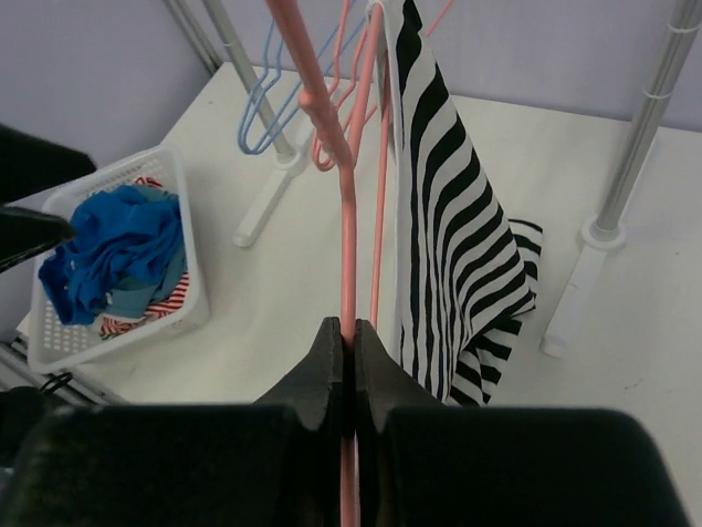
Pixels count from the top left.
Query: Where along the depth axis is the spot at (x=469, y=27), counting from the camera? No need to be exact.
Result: about 66 cm
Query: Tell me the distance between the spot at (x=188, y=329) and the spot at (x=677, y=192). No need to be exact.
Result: about 74 cm
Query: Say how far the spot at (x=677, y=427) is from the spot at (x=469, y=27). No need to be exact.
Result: about 60 cm
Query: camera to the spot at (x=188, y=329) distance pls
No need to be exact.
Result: about 67 cm
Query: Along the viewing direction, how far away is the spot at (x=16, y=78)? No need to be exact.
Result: about 70 cm
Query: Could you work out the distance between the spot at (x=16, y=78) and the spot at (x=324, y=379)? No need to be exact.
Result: about 88 cm
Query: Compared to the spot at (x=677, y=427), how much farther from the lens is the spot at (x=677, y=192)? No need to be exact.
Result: about 12 cm
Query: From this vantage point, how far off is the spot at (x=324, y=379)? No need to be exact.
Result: about 9 cm
